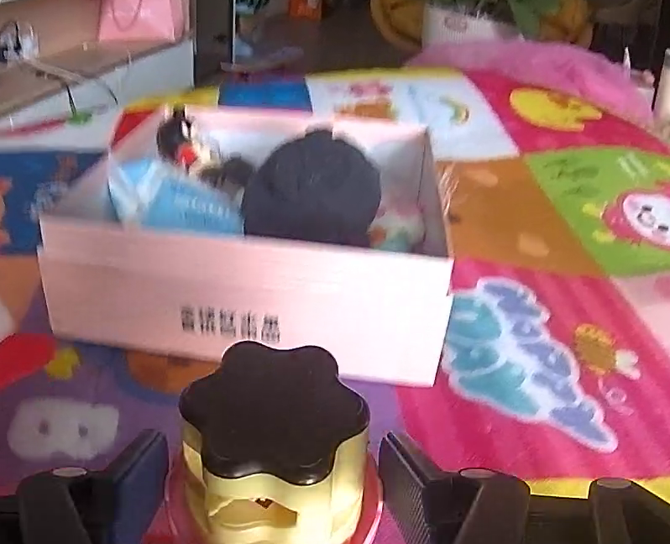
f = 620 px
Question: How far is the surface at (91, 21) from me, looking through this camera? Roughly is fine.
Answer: 214 cm

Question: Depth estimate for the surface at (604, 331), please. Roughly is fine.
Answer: 38 cm

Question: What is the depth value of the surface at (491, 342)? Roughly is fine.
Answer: 33 cm

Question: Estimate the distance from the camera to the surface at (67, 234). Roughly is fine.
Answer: 27 cm

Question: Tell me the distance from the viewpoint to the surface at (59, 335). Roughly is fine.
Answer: 30 cm

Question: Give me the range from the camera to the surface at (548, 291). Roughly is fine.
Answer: 40 cm

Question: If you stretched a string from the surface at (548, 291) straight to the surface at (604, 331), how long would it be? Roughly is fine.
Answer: 5 cm

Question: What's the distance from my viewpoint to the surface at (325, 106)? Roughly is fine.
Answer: 64 cm

